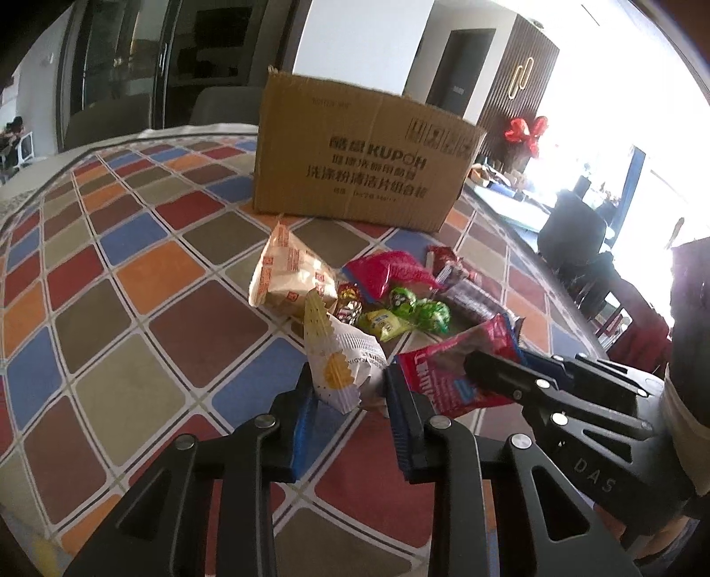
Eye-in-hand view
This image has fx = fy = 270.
Measured from the camera, the surface at (266, 384) is 0.152 meters away.
Measured from the camera, the white snack packet at (342, 362) is 0.099 meters away.
The image puts the surface at (406, 284) at a depth of 0.212 meters.
